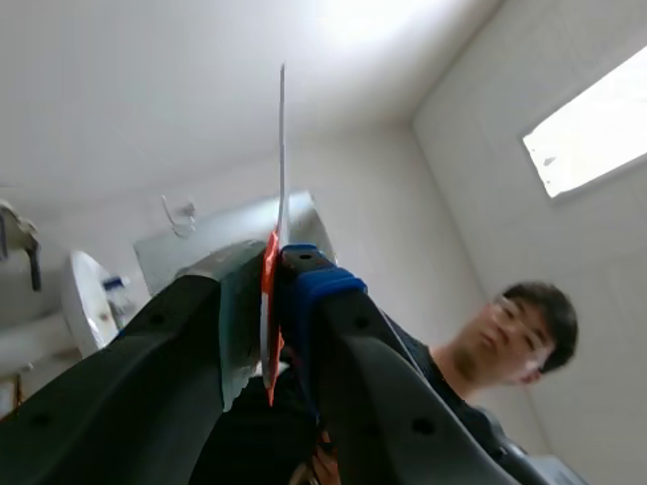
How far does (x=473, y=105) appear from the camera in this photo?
2104mm

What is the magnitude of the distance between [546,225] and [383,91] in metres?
0.85

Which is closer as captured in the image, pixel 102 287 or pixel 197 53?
pixel 197 53

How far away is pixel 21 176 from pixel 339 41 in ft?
3.92

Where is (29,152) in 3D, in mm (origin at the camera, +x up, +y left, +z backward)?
(296, 962, -1691)

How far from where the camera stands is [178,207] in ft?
7.89

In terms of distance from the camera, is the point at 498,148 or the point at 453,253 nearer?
the point at 498,148

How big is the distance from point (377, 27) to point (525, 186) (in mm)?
832

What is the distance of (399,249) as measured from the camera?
8.385 ft

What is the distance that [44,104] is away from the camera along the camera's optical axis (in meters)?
1.48

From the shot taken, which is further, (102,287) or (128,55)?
(102,287)

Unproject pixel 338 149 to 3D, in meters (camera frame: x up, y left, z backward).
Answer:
(0.452, -0.071, -2.539)

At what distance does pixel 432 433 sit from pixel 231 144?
2178 millimetres

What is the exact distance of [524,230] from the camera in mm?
2105

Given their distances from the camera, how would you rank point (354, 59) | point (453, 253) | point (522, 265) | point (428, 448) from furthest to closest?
point (453, 253), point (522, 265), point (354, 59), point (428, 448)

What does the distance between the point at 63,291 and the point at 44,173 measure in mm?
441

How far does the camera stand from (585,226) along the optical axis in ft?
5.88

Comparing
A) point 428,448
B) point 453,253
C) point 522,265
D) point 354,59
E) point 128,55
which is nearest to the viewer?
point 428,448

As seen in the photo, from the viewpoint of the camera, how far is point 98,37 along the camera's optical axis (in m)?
1.31

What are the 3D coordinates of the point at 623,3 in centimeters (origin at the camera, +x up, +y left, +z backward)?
(64.3, -80.6, -138.2)

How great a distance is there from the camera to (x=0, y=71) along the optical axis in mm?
1293

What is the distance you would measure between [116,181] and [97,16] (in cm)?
98.1

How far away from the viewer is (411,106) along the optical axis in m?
2.46
